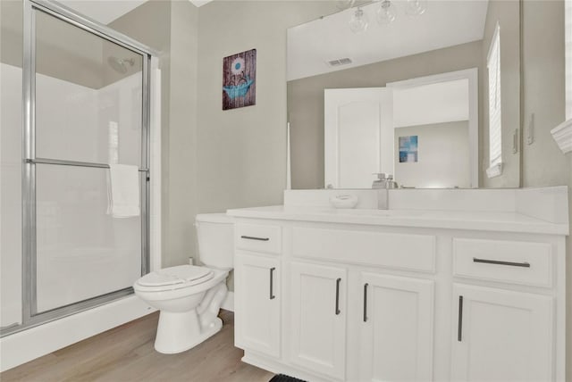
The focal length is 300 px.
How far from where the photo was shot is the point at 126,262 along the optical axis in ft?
7.75

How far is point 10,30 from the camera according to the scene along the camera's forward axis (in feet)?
6.56

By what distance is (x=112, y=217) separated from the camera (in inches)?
91.6

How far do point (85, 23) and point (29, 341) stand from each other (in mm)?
2002

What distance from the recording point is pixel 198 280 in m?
1.82

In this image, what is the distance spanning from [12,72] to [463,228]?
111 inches

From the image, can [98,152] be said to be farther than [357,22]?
Yes

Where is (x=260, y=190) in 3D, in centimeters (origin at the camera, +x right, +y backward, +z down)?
(-19, -225, 0)

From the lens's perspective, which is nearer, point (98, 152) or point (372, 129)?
point (372, 129)

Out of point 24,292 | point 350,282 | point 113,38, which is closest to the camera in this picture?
point 350,282

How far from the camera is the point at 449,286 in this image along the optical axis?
111cm

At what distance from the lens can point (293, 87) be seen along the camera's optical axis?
211cm

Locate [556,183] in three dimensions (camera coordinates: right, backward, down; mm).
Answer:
(915, -1016, -26)

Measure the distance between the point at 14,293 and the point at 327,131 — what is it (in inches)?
86.4

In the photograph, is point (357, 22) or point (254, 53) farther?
point (254, 53)

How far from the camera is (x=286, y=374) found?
1515 mm

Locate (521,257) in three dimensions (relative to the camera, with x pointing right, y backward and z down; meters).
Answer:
(0.78, -0.99, 0.22)

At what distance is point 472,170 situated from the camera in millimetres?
1550

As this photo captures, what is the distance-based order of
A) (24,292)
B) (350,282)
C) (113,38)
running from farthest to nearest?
(113,38) → (24,292) → (350,282)

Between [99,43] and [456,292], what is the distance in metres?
2.83

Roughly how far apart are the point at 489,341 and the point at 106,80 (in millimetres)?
2917

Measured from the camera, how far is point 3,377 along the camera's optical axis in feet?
5.02

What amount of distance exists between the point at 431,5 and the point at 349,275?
1553 millimetres
